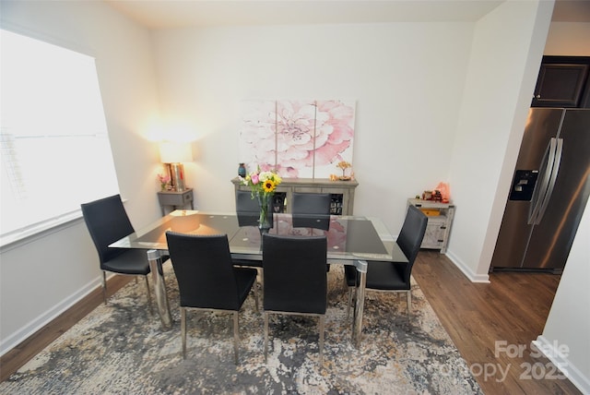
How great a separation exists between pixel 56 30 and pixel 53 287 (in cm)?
216

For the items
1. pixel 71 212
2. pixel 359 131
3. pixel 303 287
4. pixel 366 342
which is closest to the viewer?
pixel 303 287

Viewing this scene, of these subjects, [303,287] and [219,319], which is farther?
[219,319]

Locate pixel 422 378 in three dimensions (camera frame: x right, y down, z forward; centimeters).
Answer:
(82, 116, 156)

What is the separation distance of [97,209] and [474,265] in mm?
3746

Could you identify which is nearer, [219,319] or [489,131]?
[219,319]

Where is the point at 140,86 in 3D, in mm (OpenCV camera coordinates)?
(-1922, -1383, 3014)

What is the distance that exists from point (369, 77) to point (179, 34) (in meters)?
2.52

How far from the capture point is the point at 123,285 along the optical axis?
248cm

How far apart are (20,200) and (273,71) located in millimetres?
2815

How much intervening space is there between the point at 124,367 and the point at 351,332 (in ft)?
5.27

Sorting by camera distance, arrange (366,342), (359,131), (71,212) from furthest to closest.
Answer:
(359,131) → (71,212) → (366,342)

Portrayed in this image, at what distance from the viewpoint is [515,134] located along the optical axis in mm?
2244

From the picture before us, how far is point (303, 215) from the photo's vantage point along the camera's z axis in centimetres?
248

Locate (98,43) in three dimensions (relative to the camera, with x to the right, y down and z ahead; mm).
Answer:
(-1963, -1531, 2414)

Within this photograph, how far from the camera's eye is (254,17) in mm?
2830

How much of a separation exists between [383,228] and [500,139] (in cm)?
148

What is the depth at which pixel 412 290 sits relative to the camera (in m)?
2.47

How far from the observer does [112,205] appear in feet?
7.29

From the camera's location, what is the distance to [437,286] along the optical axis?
8.30 feet

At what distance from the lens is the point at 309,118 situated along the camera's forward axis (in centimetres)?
323

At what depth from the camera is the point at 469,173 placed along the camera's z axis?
2.82 metres

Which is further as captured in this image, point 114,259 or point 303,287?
point 114,259
